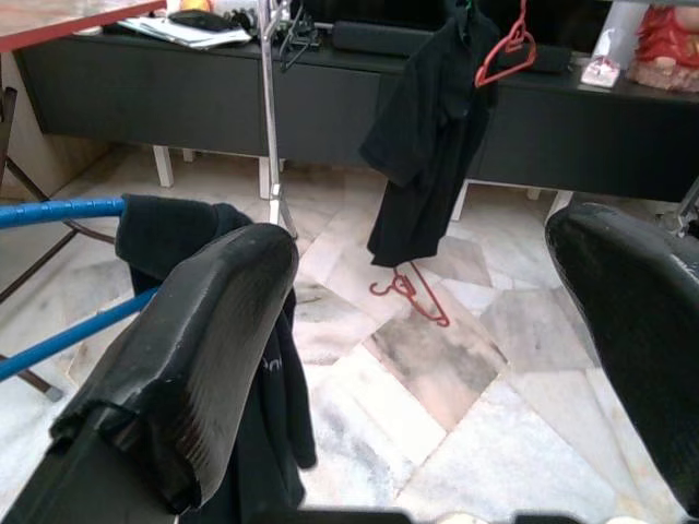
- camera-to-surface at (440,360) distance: 1045 millimetres
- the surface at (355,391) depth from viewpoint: 960 millimetres
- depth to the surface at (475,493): 812 millimetres
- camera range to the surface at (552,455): 882 millimetres
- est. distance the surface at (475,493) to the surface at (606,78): 1175 millimetres
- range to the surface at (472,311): 1183 millimetres
